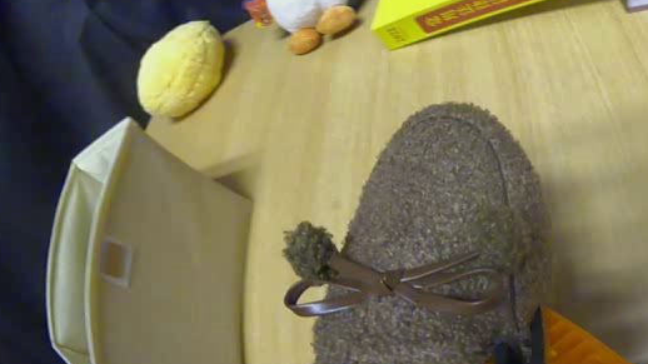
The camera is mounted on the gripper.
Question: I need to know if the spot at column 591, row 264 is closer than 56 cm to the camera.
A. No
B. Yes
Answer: B.

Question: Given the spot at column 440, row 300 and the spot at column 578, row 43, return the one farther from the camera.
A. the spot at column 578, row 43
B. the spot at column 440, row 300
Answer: A.

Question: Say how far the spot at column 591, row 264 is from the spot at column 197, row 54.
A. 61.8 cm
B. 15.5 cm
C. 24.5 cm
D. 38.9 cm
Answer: A.

